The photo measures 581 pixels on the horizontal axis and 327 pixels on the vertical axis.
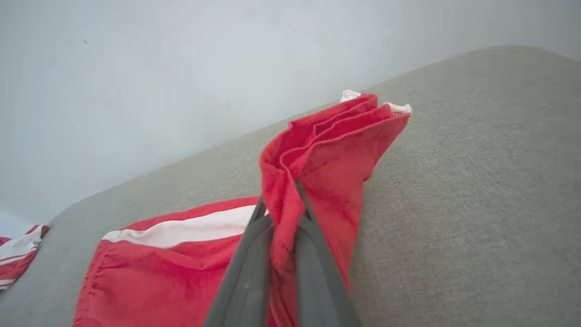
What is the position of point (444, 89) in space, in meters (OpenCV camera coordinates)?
(0.186, -0.086, 0.262)

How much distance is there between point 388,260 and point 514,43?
0.57m

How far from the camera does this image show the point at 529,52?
269 mm

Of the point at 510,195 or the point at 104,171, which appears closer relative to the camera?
the point at 510,195

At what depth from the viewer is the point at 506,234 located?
13.9cm

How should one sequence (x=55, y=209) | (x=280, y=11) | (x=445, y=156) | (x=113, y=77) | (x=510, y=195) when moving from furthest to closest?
(x=55, y=209) → (x=113, y=77) → (x=280, y=11) → (x=445, y=156) → (x=510, y=195)

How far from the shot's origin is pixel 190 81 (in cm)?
49.1

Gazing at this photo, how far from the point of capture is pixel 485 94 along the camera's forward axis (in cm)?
23.2

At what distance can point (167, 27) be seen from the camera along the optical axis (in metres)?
0.42

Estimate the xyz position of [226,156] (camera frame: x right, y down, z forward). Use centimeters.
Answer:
(-9.9, -0.8, 35.3)

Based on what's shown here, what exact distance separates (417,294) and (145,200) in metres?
0.38

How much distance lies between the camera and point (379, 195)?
0.19 m

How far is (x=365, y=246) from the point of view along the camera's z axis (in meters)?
0.17

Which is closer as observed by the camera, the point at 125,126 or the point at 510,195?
the point at 510,195

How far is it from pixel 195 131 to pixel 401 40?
0.51 metres

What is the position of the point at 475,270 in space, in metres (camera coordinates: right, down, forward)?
(0.115, 0.068, 0.132)

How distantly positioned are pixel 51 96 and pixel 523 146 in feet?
2.80

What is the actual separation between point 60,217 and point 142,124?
0.28m

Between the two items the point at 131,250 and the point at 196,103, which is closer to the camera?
the point at 131,250

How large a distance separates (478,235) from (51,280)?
20.32 inches

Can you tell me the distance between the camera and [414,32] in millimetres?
423

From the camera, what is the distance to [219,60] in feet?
1.51

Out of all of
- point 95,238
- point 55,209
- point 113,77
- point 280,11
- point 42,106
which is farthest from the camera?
point 55,209
